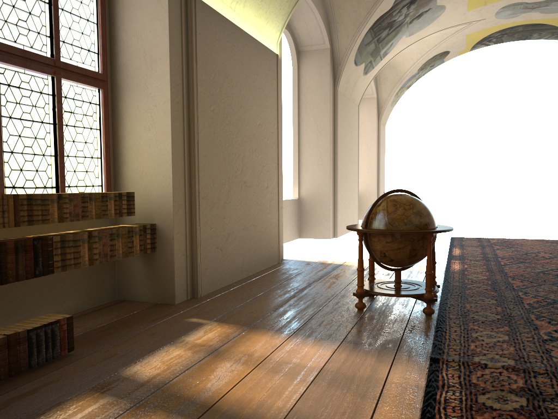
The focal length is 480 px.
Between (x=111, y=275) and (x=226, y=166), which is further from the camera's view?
(x=226, y=166)

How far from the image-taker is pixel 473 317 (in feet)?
17.5

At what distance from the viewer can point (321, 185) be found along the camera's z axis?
13502 mm

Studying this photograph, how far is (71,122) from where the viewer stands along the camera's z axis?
5.64 m

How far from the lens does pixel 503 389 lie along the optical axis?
136 inches

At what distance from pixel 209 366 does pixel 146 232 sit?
8.18ft

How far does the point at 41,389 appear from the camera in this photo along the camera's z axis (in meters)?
3.58

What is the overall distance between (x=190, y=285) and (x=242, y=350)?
2.28m

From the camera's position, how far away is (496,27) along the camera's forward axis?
18256mm

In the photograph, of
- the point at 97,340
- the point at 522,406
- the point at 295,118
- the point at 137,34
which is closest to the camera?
the point at 522,406

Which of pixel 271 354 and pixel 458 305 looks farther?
pixel 458 305

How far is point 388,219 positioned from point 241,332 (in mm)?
2120

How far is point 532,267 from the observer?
856cm

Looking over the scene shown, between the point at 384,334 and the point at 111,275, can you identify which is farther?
the point at 111,275

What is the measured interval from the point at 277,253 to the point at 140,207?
3.66 metres

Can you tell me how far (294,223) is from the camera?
13399mm

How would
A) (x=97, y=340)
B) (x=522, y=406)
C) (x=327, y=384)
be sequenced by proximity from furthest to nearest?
(x=97, y=340)
(x=327, y=384)
(x=522, y=406)

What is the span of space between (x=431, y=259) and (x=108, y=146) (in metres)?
4.20

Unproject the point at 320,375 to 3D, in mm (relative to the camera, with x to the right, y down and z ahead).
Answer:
(324, 1228, 3810)

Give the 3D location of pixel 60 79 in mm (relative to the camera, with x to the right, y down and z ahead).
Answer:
(-2436, -1549, 5379)

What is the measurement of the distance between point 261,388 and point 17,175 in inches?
133

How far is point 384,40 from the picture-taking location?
14690mm

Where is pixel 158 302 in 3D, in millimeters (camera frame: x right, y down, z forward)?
(-1560, 1076, 6246)
